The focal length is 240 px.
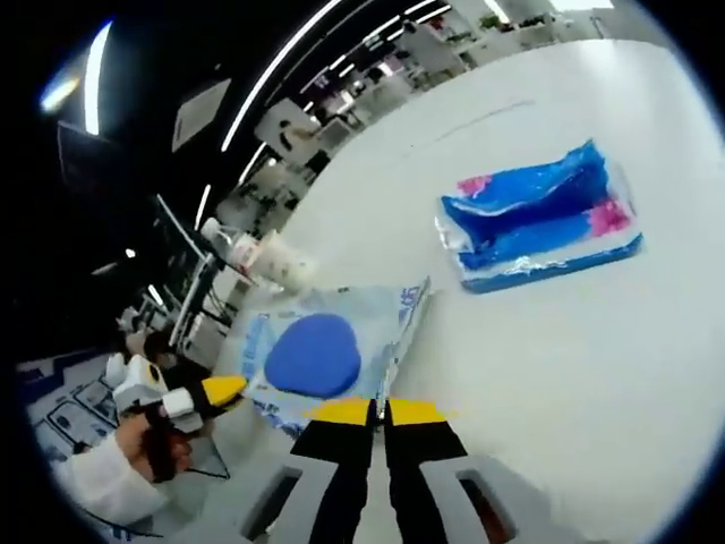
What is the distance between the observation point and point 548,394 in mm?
82

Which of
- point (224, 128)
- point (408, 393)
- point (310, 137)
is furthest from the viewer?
point (224, 128)

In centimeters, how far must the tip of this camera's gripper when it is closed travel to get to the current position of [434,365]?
2.7

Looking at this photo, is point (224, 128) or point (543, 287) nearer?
point (543, 287)

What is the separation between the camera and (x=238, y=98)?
270.0cm

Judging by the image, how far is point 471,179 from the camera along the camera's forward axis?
0.18 metres

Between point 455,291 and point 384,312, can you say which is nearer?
point 455,291

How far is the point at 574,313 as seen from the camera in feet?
0.30

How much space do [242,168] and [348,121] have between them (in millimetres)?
2730

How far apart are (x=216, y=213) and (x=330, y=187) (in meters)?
4.75

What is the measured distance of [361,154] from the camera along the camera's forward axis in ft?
2.00

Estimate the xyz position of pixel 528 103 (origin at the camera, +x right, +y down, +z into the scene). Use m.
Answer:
(0.220, -0.258, 0.217)

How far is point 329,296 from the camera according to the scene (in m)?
0.21

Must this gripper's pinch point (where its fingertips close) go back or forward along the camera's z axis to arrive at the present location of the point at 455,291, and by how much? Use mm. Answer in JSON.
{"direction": "forward", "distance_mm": 29}

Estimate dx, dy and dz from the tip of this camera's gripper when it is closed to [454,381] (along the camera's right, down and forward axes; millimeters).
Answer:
(34, 0, -6)

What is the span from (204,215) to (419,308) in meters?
5.31

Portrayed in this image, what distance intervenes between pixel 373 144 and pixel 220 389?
0.67m

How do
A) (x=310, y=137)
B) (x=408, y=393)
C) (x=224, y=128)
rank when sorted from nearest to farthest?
(x=408, y=393), (x=310, y=137), (x=224, y=128)

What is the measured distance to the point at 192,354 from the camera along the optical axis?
4.479 feet

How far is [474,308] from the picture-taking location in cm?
14.0

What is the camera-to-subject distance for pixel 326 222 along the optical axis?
0.44m

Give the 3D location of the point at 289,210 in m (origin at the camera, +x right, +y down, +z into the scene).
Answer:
(-1.667, -1.414, 4.315)

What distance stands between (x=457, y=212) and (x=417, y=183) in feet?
0.51

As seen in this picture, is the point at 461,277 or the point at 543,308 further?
the point at 461,277

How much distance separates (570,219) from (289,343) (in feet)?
0.80

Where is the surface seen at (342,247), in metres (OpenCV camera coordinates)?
(-0.044, -0.048, 0.321)

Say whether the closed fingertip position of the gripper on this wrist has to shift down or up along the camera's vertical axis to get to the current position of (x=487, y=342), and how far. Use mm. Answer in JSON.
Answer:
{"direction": "up", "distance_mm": 22}
